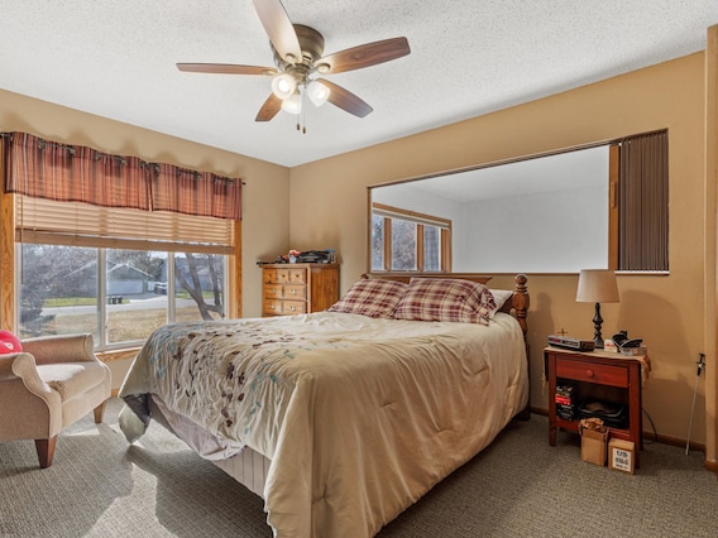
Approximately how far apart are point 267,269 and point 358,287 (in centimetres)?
146

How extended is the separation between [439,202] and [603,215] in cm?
133

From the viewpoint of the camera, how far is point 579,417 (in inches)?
101

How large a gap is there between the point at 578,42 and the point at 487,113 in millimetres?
1042

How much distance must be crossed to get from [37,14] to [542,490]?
364 centimetres

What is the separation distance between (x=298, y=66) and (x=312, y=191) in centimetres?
267

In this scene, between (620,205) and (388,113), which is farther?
(388,113)

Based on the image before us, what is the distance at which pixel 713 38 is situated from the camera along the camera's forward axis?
2.25 metres

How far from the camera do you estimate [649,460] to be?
2.38 metres

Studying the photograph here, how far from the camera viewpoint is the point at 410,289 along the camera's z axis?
10.8ft

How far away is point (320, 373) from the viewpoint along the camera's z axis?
146 cm

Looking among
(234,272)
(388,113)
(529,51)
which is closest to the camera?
(529,51)

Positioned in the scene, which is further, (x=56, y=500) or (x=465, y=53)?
(x=465, y=53)

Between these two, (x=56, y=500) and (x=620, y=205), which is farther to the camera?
(x=620, y=205)

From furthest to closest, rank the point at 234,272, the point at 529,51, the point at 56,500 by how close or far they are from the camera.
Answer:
the point at 234,272
the point at 529,51
the point at 56,500

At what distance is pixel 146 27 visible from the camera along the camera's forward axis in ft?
7.16

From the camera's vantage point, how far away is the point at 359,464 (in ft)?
4.73

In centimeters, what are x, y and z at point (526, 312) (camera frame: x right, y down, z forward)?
(129, 34, 307)

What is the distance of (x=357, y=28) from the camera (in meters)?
2.21

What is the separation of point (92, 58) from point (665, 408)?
436cm

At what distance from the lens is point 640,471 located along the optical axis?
2.24m

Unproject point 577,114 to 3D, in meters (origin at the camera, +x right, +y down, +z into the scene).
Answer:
(1.61, -1.15, 2.96)

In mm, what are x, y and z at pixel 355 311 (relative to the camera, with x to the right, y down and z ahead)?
(-30, 359, 3340)
